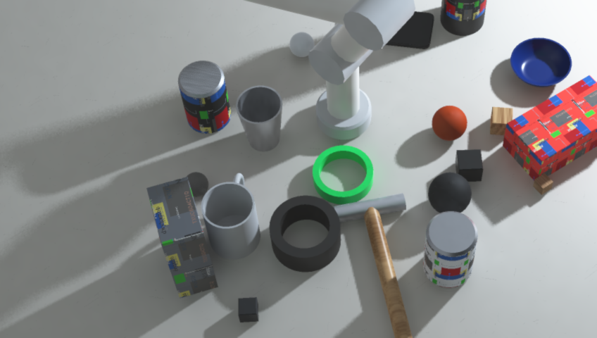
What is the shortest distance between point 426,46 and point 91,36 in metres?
0.590

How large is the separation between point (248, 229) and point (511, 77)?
54.0 cm

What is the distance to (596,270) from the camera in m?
1.646

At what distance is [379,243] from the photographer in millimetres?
1662

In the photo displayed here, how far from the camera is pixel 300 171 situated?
176.7cm

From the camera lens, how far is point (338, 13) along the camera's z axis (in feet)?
5.015

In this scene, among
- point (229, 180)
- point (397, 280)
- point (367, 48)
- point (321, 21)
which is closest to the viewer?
point (367, 48)

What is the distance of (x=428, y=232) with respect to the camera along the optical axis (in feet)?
5.159

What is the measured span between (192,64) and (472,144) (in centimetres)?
47.0

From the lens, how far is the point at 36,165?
5.910 feet

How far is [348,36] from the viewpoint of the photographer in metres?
1.571

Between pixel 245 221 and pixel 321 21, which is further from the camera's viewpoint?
pixel 321 21

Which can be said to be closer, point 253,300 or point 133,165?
point 253,300

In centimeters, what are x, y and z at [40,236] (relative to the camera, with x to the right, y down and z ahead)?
(-40.7, 10.6, 173.1)

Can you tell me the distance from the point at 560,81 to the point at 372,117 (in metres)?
0.312

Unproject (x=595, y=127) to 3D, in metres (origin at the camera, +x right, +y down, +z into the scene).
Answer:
(0.461, -0.065, 1.703)

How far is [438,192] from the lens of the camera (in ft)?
5.463
